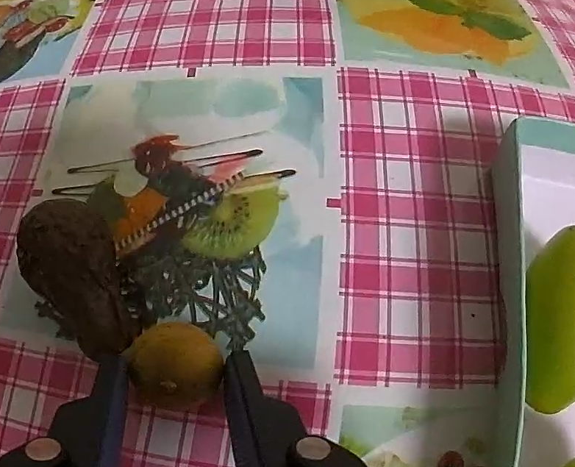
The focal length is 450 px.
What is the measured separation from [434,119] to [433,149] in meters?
0.01

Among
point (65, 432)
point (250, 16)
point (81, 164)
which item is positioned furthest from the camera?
point (250, 16)

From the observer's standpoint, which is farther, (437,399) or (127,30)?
(127,30)

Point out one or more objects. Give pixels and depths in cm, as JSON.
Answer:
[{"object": "dark brown wrinkled fruit", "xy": [74, 281], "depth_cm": 11.9}, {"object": "tabletop", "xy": [210, 38], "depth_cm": 19.1}, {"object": "small yellow-green fruit", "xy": [177, 365], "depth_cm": 10.9}]

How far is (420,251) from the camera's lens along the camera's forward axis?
0.15 meters

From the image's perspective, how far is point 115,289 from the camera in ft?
0.41

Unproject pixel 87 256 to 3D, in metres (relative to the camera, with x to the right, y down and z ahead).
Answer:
(-0.058, 0.007, 0.122)

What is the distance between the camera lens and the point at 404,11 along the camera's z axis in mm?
200

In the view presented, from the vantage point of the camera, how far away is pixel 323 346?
13.5 cm

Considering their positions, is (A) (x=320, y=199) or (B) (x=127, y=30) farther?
(B) (x=127, y=30)

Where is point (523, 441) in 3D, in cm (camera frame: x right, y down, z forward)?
(7.8, 6.1, 11.7)

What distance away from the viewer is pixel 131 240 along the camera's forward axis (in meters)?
0.15

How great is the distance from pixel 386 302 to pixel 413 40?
0.12m

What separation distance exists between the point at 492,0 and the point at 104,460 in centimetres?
26.8

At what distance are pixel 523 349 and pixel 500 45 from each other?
0.15m

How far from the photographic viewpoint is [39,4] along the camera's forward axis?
22.0 cm

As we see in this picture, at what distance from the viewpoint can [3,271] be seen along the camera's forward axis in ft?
0.48

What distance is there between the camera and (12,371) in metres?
0.13
